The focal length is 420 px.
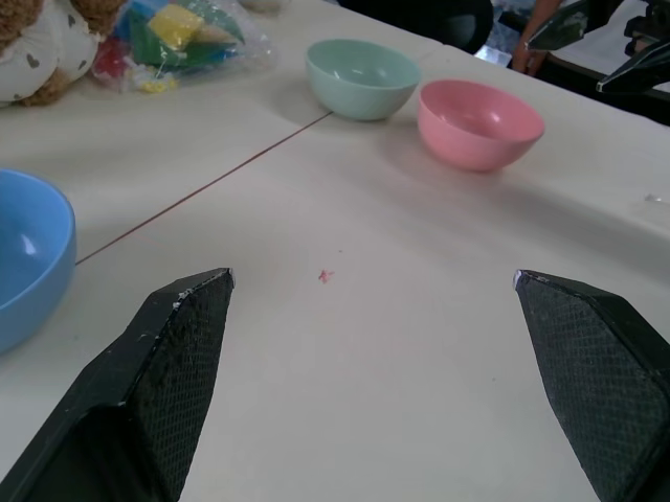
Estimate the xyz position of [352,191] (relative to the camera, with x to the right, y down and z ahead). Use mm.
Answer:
(15, -53, 361)

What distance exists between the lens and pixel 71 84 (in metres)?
0.39

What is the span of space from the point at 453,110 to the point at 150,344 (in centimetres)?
44.8

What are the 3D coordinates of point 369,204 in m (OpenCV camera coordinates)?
(0.029, -0.041, 0.352)

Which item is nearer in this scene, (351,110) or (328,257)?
(328,257)

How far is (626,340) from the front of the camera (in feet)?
0.22

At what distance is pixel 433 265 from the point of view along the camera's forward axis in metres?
0.31

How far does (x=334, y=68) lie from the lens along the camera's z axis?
46.7 centimetres

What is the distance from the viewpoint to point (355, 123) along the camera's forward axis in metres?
0.45

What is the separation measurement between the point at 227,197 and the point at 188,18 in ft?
0.78

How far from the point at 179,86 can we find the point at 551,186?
40.2 cm

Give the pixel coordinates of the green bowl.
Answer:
(362, 78)

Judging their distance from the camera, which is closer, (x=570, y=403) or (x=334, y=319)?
(x=570, y=403)

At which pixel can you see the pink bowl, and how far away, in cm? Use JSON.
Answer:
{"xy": [479, 121], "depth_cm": 44.8}

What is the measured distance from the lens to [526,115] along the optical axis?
41.6 centimetres

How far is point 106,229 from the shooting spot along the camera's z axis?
0.28m

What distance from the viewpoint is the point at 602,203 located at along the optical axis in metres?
0.42

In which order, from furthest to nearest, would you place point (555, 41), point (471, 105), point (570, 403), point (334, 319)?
point (471, 105) > point (555, 41) > point (334, 319) > point (570, 403)

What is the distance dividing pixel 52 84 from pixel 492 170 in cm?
41.5
